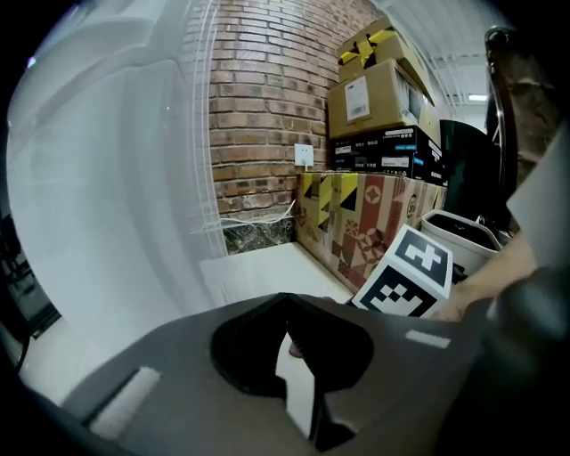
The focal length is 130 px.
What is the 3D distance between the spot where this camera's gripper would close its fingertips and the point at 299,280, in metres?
0.311

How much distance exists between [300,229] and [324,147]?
386 millimetres

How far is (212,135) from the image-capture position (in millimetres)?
381

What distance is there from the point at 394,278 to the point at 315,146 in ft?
1.941

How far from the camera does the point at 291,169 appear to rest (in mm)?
528

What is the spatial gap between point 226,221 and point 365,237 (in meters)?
0.463

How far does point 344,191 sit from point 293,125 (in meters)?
0.373

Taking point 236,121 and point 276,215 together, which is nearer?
point 236,121

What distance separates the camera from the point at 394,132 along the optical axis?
27.9 centimetres

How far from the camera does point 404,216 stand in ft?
0.615

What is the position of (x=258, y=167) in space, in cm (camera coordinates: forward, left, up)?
(47.9, 9.6, 22.1)

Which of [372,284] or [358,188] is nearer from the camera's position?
[372,284]

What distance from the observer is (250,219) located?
0.537m

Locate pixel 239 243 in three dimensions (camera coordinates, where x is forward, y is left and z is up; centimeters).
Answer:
(53.1, 18.3, -6.9)

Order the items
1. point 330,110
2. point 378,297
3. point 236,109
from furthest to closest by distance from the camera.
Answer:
1. point 330,110
2. point 236,109
3. point 378,297

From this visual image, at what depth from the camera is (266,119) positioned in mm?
424

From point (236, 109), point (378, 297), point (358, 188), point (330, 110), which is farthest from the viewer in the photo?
point (330, 110)

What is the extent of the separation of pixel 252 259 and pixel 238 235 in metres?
0.110

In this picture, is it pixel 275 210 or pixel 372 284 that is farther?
pixel 275 210

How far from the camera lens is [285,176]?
529 mm

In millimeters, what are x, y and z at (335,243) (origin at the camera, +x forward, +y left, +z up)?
(374, -147, -49)

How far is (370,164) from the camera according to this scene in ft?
1.313

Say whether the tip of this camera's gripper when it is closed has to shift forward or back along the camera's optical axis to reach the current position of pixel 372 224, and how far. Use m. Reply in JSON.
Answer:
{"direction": "forward", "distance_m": 0.139}

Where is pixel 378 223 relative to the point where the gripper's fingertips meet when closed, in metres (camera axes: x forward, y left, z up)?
(0.127, -0.177, 0.061)

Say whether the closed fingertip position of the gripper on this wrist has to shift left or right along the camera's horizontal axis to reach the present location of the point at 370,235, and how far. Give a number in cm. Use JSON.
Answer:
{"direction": "right", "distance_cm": 17.5}

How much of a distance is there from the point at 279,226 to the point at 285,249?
0.102 metres

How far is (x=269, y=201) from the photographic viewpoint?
1.774ft
